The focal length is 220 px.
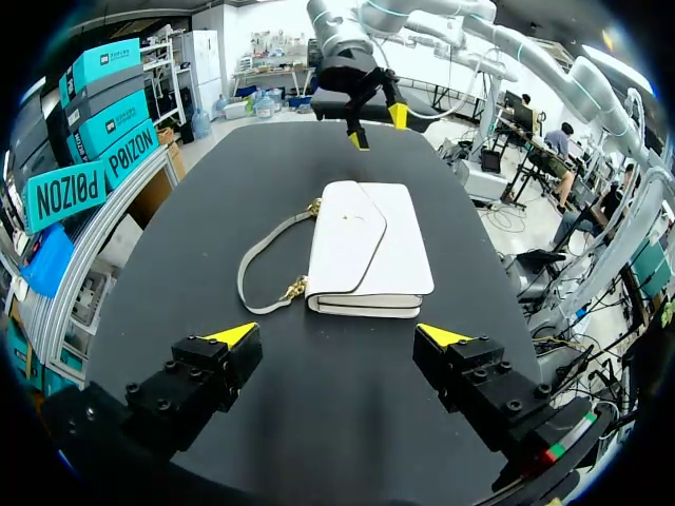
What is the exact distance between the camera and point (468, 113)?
147.63 inches

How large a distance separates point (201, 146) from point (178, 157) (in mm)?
2241

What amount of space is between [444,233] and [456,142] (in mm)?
2115

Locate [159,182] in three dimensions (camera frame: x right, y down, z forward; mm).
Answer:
(-847, -326, 781)

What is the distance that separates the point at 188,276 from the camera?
279 mm

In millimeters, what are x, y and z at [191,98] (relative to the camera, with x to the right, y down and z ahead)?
(-2415, -2532, 2448)

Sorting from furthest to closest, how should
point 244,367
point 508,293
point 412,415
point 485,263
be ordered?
point 485,263
point 508,293
point 412,415
point 244,367

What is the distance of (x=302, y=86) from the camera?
363.8 cm

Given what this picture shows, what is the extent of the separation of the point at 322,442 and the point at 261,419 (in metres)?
0.067

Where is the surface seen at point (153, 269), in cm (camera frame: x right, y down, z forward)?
(-30.9, 3.1, 28.1)

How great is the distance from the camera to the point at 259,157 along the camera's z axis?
1.674ft

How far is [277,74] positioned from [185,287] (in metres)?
4.927

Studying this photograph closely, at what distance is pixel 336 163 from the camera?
0.489m

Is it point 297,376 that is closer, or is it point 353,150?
point 297,376

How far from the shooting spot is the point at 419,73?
3338mm

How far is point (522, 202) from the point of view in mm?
1843

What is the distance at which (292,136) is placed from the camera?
1.974 ft

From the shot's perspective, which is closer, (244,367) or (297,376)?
(244,367)

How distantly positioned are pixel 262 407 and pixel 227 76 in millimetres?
5162

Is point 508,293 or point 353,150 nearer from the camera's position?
point 508,293

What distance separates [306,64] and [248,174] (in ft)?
15.099

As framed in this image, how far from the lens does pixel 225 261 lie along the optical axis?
0.300m

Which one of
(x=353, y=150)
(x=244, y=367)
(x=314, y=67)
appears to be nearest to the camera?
(x=244, y=367)
